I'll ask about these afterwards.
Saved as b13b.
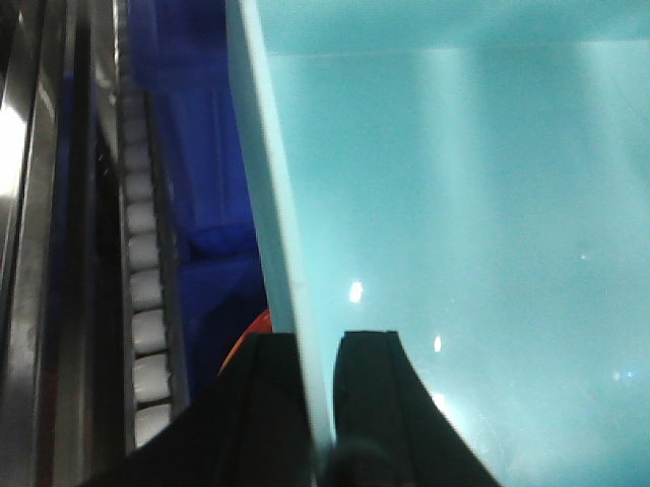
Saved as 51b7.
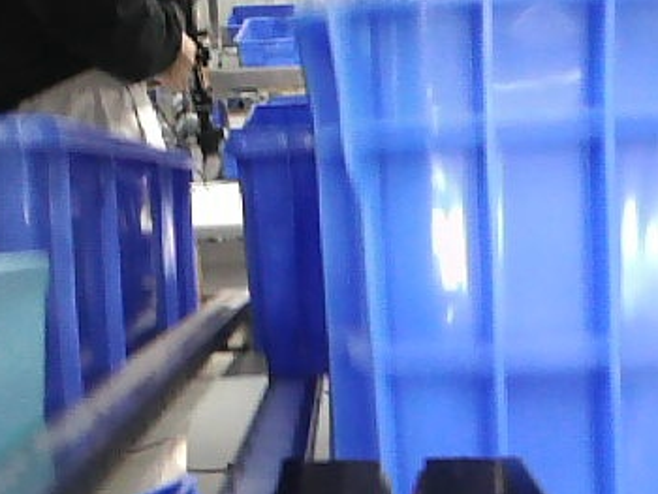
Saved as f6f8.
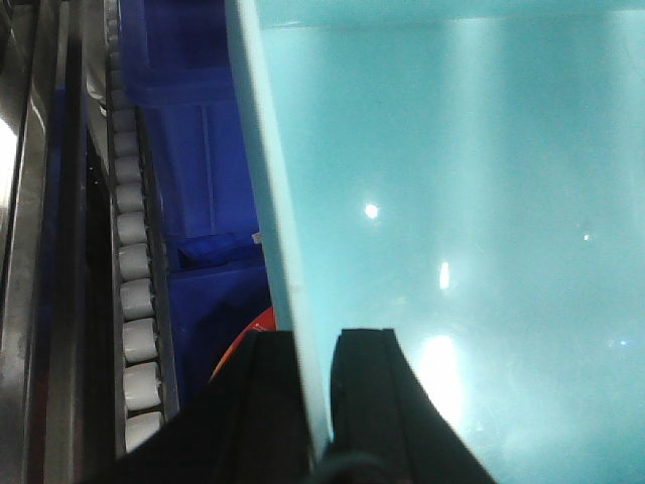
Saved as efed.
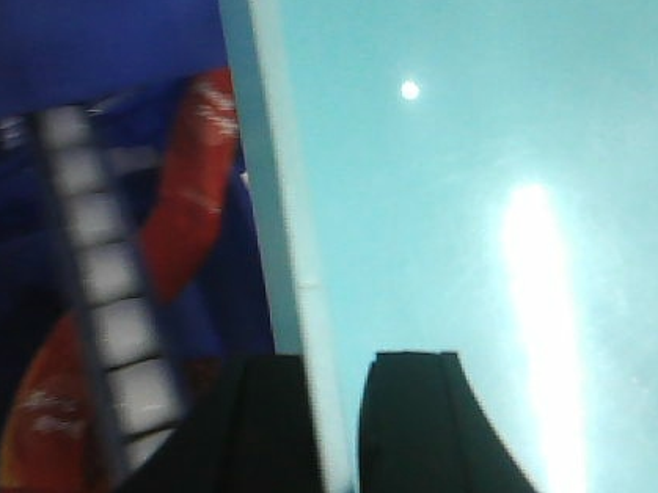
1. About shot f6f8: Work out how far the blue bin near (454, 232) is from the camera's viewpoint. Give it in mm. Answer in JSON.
{"result_mm": 213}
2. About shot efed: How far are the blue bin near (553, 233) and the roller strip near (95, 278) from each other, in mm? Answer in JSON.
{"result_mm": 290}
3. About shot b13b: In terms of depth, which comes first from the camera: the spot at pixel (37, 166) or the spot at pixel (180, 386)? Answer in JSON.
{"result": "spot at pixel (180, 386)"}
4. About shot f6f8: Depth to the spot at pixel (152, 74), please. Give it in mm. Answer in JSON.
{"result_mm": 333}
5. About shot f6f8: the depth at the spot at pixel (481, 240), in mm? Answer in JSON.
{"result_mm": 216}
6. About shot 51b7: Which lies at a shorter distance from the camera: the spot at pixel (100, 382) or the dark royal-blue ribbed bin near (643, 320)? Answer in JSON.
{"result": "dark royal-blue ribbed bin near (643, 320)"}
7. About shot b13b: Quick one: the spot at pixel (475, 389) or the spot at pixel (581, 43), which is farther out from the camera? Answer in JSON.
{"result": "spot at pixel (581, 43)"}
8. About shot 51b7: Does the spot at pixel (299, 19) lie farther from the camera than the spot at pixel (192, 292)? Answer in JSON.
{"result": false}
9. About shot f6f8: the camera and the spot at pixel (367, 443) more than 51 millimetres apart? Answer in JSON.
{"result": true}
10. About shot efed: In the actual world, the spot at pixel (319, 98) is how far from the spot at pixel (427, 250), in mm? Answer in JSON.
{"result_mm": 51}
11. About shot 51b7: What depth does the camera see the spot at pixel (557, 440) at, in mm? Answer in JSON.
{"result_mm": 236}
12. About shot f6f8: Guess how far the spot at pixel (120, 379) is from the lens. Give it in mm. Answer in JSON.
{"result_mm": 380}
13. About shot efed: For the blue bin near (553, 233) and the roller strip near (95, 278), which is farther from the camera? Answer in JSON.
{"result": "roller strip"}
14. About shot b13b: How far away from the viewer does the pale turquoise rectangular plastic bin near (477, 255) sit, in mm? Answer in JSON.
{"result_mm": 219}
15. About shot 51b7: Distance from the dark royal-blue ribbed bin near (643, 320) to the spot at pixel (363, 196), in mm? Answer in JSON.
{"result_mm": 77}
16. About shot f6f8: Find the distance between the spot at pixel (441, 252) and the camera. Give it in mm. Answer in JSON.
{"result_mm": 209}
